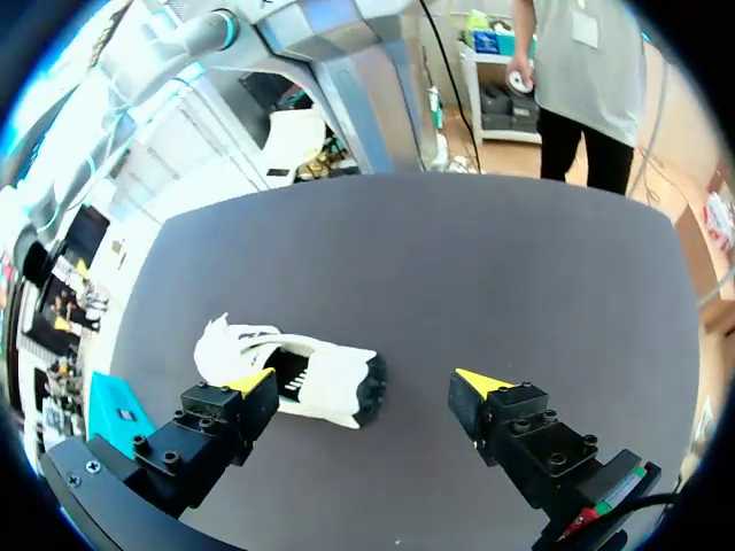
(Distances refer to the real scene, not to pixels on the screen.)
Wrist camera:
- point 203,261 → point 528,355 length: 64.7 centimeters
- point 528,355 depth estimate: 21.9 centimeters
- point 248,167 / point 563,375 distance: 177.2 centimeters
